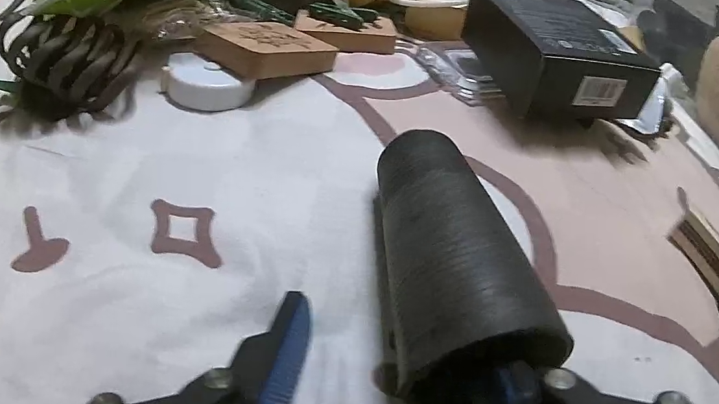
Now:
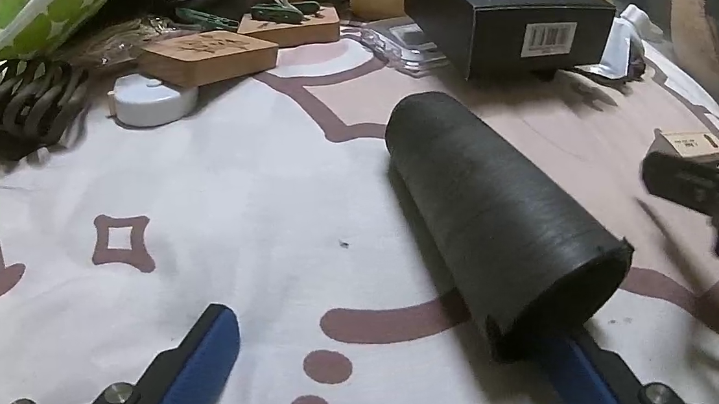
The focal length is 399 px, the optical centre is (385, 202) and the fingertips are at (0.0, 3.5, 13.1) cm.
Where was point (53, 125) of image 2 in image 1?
[103, 93]
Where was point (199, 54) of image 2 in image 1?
[264, 46]
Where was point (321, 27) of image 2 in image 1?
[378, 38]
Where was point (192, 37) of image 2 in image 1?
[251, 25]
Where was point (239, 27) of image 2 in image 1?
[296, 22]
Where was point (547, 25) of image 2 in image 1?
[601, 79]
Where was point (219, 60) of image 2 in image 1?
[285, 56]
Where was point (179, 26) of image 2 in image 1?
[235, 10]
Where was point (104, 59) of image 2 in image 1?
[162, 32]
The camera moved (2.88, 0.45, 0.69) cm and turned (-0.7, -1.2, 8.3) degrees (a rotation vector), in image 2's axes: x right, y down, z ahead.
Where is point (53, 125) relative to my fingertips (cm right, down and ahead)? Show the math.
In image 1: (103, 93)
Lens distortion: too large to triangulate
Depth by eye ≈ 14.8 cm
Right of the camera ≈ -16.9 cm
Down from the camera ≈ -3.9 cm
From the fingertips = (right, down, depth) - fingertips = (-16.9, -3.9, 14.8) - (0.0, 3.5, 13.1) = (-16.9, -7.4, 1.7) cm
Between the fingers? no
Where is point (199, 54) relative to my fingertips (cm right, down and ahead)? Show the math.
In image 1: (264, 46)
Lens distortion: too large to triangulate
Depth by eye ≈ 18.9 cm
Right of the camera ≈ -10.1 cm
Down from the camera ≈ -8.0 cm
From the fingertips = (right, down, depth) - fingertips = (-10.1, -8.0, 18.9) - (0.0, 3.5, 13.1) = (-10.1, -11.5, 5.8) cm
Between the fingers? no
